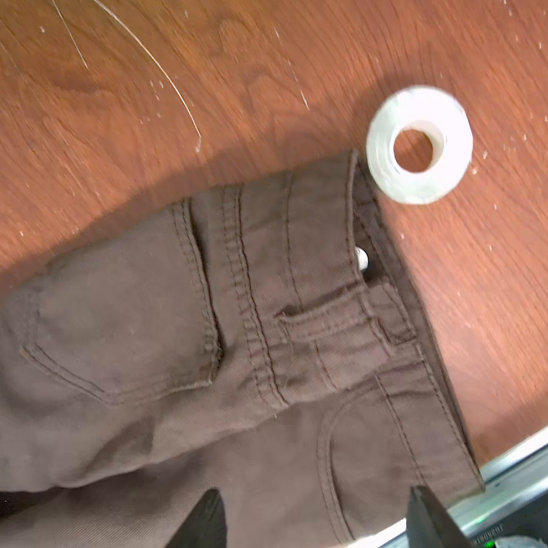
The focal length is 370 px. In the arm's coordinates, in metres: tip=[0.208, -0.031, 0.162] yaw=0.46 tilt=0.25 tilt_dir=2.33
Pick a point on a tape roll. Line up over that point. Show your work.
Tape roll: pixel (418, 145)
Where the gripper would land: (342, 352)
Offset right in the picture ≈ 0.041 m
Offset up in the picture ≈ 0.105 m
Picture right, in the arm's axes = (cos(yaw), sin(yaw)) = (cos(0.46), sin(0.46)) = (0.896, 0.444)
Picture up, in the arm's axes = (-sin(yaw), cos(yaw)) = (-0.444, 0.896)
Move = offset right · picture right + offset up · picture up = 0.041 · (0.896, 0.444) + 0.105 · (-0.444, 0.896) = (-0.010, 0.112) m
Target = tip + move = (0.208, -0.031) + (-0.010, 0.112) = (0.198, 0.081) m
Length of the move = √((-0.010)² + 0.112²) = 0.112 m
Already lined up (within 0.02 m)? 0.112 ≥ 0.02, so no
